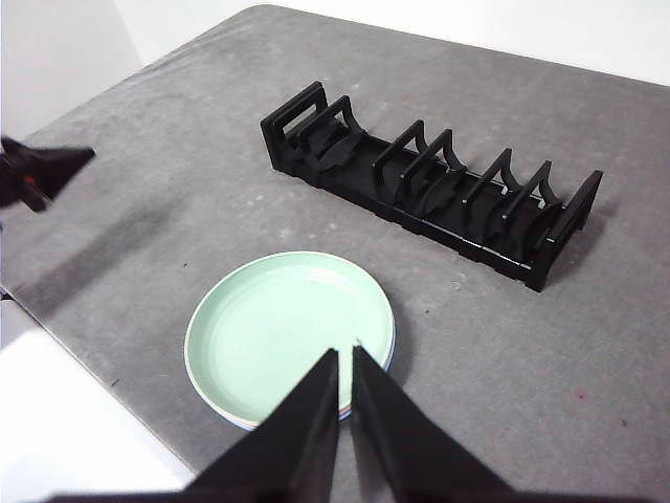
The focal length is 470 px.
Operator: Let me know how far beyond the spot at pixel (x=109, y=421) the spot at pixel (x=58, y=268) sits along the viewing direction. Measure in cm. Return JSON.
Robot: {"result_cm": 14.3}
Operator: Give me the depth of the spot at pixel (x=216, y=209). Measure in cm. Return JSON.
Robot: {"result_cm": 64.4}
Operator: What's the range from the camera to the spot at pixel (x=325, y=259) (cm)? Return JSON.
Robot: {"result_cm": 52.5}
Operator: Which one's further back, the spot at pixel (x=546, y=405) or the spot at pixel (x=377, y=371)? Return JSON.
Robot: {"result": "spot at pixel (x=546, y=405)"}
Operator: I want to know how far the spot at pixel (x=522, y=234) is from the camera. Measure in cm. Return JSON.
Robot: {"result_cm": 51.7}
